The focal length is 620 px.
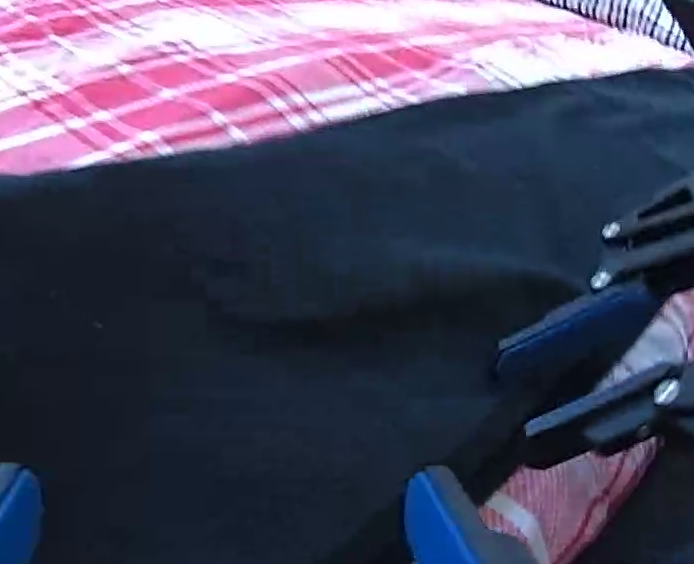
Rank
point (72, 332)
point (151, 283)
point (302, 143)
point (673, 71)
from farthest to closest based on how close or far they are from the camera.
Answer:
point (673, 71) > point (302, 143) > point (151, 283) > point (72, 332)

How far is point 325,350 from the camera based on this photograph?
0.180 metres

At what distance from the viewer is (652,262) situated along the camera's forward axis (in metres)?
0.190

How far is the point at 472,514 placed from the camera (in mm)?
99

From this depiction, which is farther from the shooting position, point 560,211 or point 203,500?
point 560,211

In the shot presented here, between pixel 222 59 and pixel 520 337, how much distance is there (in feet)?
0.805

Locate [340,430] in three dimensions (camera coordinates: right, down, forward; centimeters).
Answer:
(-0.1, 4.0, 16.2)

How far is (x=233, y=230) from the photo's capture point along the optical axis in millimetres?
202

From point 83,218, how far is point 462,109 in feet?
0.723

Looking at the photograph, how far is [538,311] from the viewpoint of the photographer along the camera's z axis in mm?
227

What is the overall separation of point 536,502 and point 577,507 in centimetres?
2.4

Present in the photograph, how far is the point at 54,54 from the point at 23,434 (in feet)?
0.885

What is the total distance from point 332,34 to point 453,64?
9.1cm

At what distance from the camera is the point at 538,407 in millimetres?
194

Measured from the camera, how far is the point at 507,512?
169 mm

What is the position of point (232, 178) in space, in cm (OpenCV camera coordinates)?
(-4.1, -3.8, 21.7)

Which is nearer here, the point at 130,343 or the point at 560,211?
the point at 130,343

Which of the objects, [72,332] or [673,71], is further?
[673,71]

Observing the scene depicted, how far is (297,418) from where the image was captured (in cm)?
16.0

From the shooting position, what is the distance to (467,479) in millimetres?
167

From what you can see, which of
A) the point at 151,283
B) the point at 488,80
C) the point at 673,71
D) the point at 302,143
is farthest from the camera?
the point at 673,71

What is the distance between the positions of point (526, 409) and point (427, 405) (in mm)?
38

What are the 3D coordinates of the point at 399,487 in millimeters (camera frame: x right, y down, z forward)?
(15, 54, 156)
